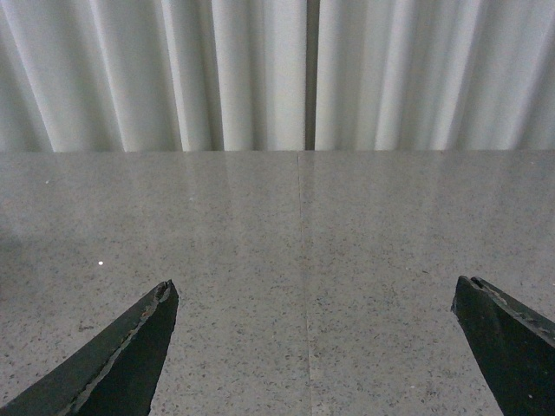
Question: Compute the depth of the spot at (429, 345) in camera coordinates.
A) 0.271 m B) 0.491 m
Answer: A) 0.271 m

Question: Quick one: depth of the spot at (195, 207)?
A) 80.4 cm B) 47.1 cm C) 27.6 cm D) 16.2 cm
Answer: B) 47.1 cm

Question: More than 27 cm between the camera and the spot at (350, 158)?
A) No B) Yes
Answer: B) Yes

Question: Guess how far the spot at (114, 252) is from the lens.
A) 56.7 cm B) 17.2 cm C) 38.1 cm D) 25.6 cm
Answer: C) 38.1 cm

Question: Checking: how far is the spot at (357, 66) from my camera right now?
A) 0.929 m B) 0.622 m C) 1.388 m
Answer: B) 0.622 m

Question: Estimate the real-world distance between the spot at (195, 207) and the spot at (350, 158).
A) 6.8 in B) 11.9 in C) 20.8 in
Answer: B) 11.9 in

